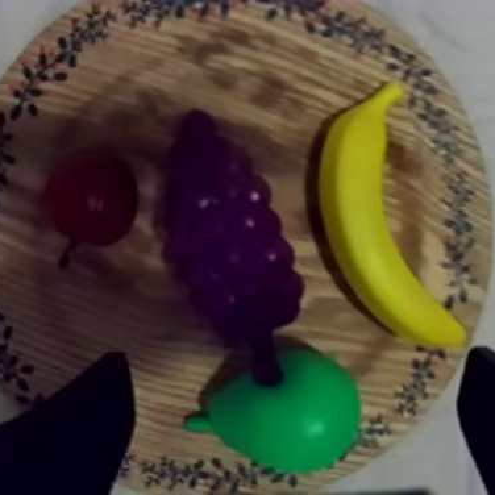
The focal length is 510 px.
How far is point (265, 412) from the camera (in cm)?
24.2
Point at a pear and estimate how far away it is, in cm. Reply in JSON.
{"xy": [286, 407], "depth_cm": 24.0}
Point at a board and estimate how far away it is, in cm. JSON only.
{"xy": [108, 316], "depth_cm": 27.7}
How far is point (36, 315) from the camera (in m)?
0.264
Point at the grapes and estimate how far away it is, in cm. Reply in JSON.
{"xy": [225, 244], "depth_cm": 22.9}
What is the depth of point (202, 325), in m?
0.288
